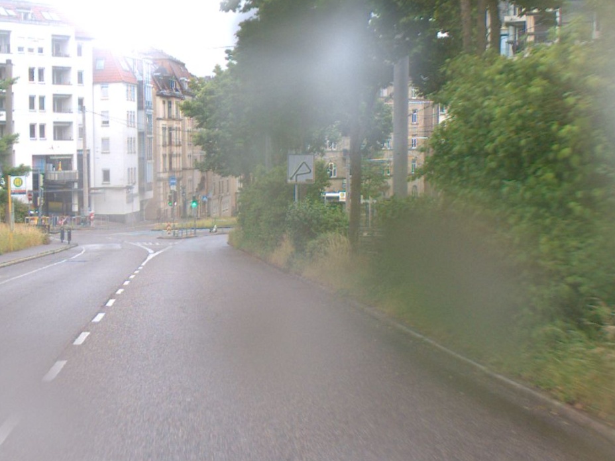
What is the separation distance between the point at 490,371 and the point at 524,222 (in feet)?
4.70

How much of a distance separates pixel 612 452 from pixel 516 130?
3.66 metres

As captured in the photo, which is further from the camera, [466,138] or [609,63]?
[466,138]

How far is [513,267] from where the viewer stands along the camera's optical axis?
11159mm

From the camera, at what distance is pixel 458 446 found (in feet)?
24.4

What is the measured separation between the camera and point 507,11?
17440mm

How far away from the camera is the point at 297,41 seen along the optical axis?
23.5 m

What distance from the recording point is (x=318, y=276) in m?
24.3

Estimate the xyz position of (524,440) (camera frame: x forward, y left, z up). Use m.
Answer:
(7.64, -1.50, -1.40)

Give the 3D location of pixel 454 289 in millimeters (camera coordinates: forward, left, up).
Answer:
(13621, -1829, -696)

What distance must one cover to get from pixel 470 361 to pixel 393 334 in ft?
8.80

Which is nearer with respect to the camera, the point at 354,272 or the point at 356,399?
the point at 356,399

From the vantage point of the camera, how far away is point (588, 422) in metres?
8.17

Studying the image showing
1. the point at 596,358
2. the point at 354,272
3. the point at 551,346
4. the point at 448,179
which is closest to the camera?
the point at 596,358

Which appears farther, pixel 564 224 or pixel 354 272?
pixel 354 272

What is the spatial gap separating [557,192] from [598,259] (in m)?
1.53

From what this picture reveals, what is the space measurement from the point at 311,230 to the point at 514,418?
21.8 metres

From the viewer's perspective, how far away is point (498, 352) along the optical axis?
10.9 metres

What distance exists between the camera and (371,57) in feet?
86.3

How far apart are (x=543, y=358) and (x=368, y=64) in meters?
17.4

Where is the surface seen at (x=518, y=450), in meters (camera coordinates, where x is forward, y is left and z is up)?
(7.41, -1.41, -1.41)

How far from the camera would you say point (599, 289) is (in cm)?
829

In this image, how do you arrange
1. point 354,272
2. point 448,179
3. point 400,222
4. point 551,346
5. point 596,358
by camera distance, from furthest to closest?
1. point 354,272
2. point 400,222
3. point 448,179
4. point 551,346
5. point 596,358
